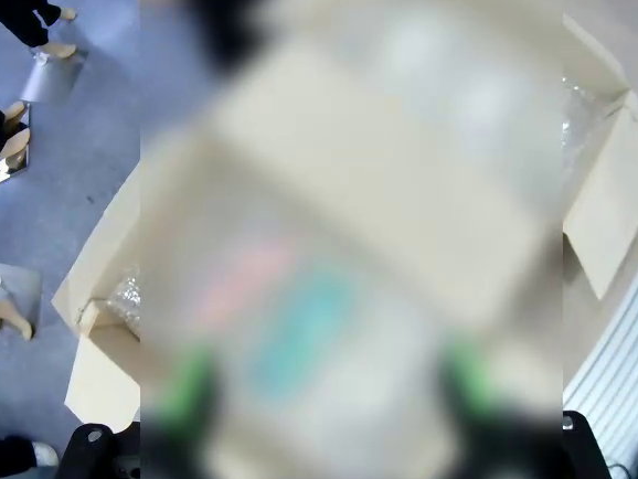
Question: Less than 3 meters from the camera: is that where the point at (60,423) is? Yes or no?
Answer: Yes.

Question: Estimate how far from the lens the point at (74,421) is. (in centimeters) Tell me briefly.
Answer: The distance between the lens and the point at (74,421) is 134.7 centimeters.

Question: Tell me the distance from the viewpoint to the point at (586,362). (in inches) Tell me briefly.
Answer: The point at (586,362) lies at roughly 16.8 inches from the camera.

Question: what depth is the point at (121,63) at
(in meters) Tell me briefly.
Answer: The camera is separated from the point at (121,63) by 1.534 meters.

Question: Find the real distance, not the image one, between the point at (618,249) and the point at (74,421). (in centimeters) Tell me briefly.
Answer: distance from the point at (618,249) to the point at (74,421) is roughly 184.9 centimeters

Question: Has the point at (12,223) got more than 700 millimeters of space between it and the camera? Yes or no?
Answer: Yes.

